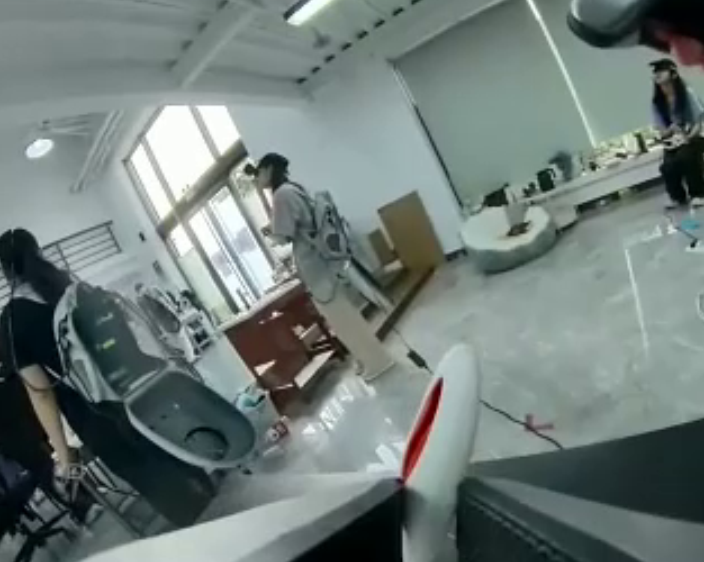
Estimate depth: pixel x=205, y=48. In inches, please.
96.2 inches.
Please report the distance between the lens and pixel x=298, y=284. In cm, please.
281.3 centimetres.
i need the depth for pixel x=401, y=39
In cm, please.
354.0 centimetres.
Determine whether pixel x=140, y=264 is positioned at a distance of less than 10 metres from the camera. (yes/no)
Yes.
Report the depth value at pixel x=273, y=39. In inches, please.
119.1 inches.
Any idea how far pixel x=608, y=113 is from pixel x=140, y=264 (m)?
8.244 metres.
